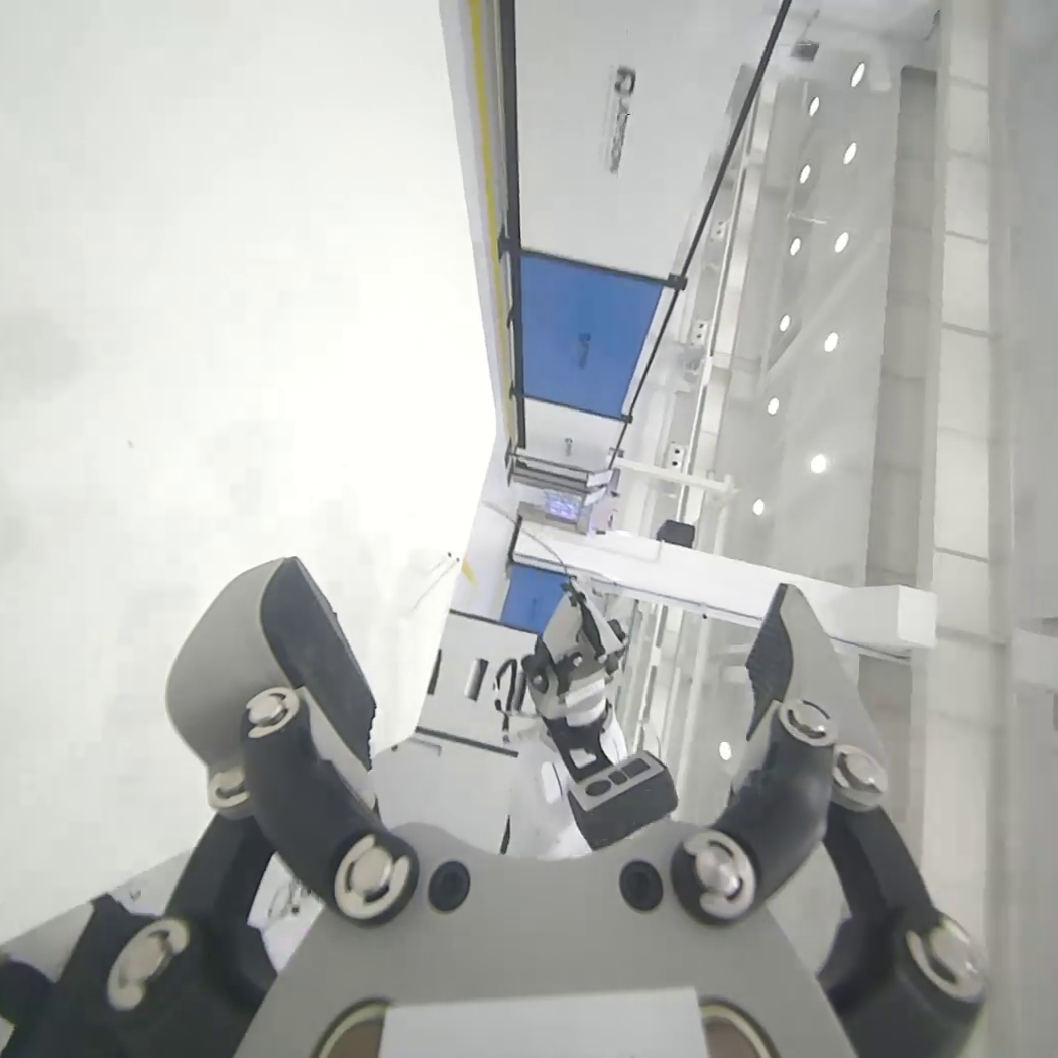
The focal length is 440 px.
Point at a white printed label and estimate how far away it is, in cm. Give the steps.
Location: (639, 1026)
Opposite edges: (384, 1026), (701, 1026)
Apparent size = 701 - 384 = 317 px
Physical size ~ 3.3 cm
Distance = focal length * physical size / apparent size = 440 * 3.3 / 317 = 4.6 cm
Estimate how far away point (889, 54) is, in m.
3.69
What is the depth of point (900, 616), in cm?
282.3
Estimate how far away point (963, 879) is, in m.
2.63
